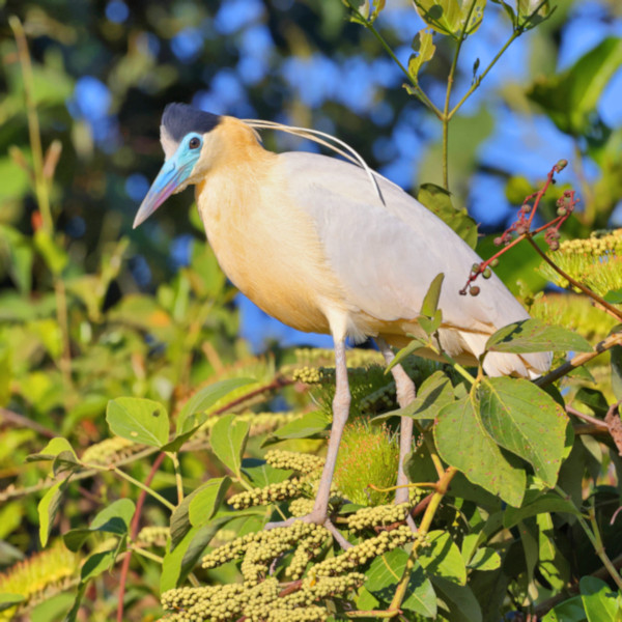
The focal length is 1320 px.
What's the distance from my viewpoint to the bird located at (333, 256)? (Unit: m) 1.035 m from the camera.
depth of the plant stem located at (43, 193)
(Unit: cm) The camera is 146.8 cm from the plant stem located at (43, 193).
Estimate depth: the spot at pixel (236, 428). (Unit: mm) About 899 mm.
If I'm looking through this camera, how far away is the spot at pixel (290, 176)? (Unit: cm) It's about 107.1 cm away.
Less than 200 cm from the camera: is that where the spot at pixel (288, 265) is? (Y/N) Y
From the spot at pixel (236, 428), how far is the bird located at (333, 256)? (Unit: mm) Straight line: 195 mm.
